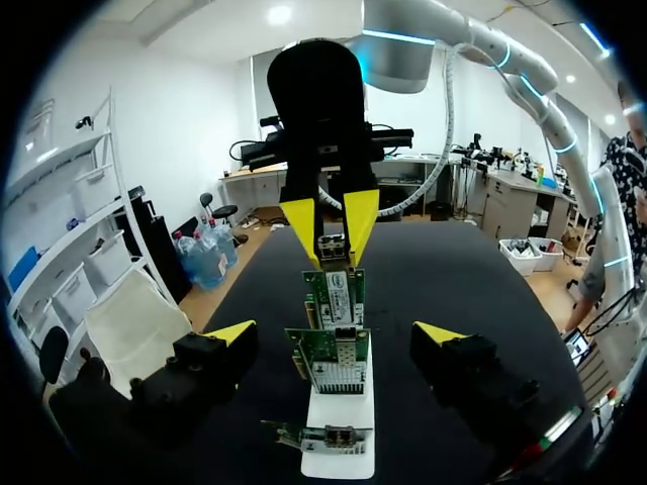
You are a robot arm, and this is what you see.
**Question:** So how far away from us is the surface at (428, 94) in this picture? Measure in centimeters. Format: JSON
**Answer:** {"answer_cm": 209}

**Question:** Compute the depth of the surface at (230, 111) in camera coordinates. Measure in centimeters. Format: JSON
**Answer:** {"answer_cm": 244}

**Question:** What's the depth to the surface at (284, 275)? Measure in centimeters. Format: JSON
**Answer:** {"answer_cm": 47}

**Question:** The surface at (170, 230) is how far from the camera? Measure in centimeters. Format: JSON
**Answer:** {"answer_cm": 174}

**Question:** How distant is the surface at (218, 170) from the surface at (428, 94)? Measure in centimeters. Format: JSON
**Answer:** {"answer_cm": 301}

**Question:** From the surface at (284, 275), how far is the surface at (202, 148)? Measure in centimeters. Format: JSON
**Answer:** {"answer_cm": 256}

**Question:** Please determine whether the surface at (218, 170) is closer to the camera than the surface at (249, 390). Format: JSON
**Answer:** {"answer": false}

